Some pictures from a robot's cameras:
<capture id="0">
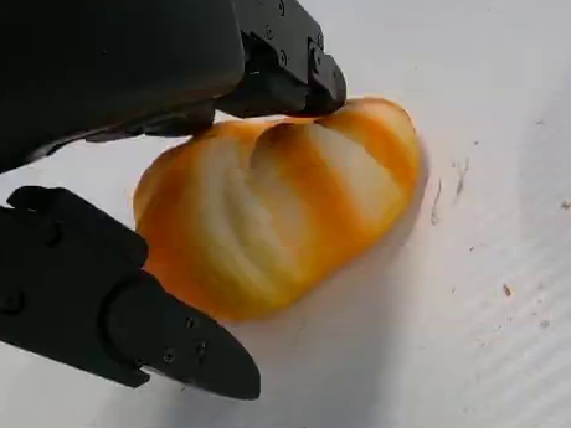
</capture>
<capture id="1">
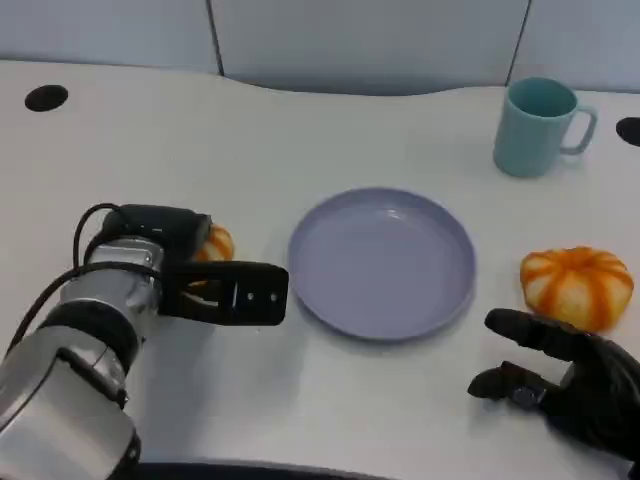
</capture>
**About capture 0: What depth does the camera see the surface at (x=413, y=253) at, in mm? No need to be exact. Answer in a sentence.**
Measured from the camera, the surface at (x=413, y=253) is 158 mm away.

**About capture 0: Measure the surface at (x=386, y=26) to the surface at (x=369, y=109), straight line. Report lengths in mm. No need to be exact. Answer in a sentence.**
The surface at (x=369, y=109) lies at a distance from the surface at (x=386, y=26) of about 128 mm.

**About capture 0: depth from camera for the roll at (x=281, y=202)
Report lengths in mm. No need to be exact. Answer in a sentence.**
The roll at (x=281, y=202) lies at roughly 149 mm from the camera.

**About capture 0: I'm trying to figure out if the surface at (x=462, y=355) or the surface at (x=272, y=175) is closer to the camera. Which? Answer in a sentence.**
Comparing the surface at (x=462, y=355) and the surface at (x=272, y=175), the smaller distance from the camera belongs to the surface at (x=462, y=355).

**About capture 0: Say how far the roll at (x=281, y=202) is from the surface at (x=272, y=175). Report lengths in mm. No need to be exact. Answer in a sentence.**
A straight line from the roll at (x=281, y=202) to the surface at (x=272, y=175) would be 9 mm long.

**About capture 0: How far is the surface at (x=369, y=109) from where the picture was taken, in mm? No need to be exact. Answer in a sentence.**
The surface at (x=369, y=109) lies at roughly 169 mm from the camera.

